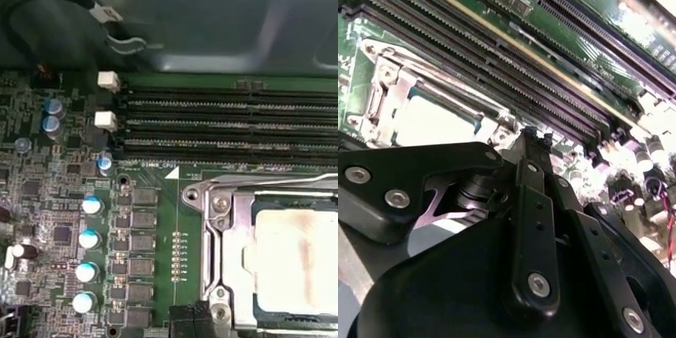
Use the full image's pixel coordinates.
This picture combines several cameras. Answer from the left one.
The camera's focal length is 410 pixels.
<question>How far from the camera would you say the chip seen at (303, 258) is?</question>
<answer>~173 mm</answer>
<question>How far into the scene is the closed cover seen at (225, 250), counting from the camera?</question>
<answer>~177 mm</answer>
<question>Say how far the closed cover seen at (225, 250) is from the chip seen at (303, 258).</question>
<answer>~33 mm</answer>
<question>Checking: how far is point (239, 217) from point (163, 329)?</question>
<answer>~57 mm</answer>
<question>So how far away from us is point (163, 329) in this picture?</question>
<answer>~172 mm</answer>
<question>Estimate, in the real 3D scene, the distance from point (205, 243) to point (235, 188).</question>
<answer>~29 mm</answer>
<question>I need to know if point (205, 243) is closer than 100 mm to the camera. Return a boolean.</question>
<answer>false</answer>
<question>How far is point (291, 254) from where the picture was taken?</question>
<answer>~174 mm</answer>
